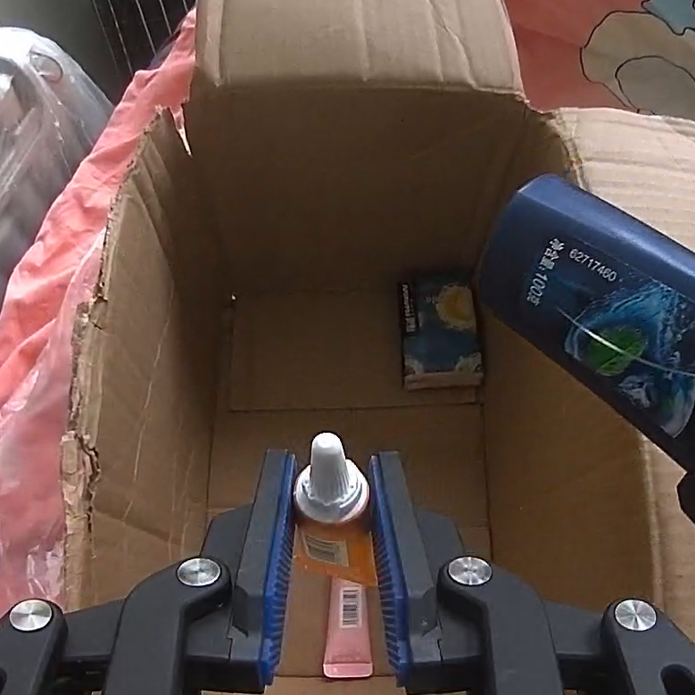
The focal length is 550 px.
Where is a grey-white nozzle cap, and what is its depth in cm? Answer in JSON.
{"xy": [328, 491], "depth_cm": 10.2}
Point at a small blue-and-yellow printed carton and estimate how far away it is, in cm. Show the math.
Position in the image: (440, 335)
Edge pixels: (437, 274), (444, 388)
Span in the image = √((444 - 437)² + (388 - 274)²) = 114 px
Actual span ≈ 6.8 cm
Depth = focal length · actual span / span in the image = 550 · 6.8 / 114 = 32.8 cm
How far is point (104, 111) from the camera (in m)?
0.456
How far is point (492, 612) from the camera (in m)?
0.069
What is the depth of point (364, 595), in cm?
24.9
